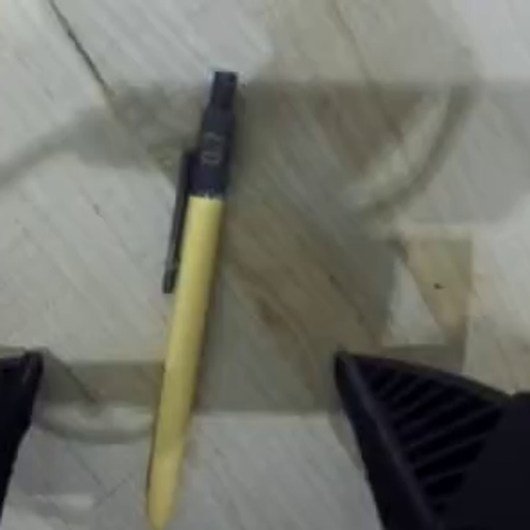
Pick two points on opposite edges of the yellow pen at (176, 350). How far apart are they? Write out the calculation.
Actual size ~ 14.6 cm
Opposite edges: (150, 524), (220, 73)
Size in pixels = sqrt((220 - 150)**2 + (524 - 73)**2) = 456 px
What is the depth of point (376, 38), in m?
0.183
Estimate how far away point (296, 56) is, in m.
0.185
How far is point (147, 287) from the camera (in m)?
0.205
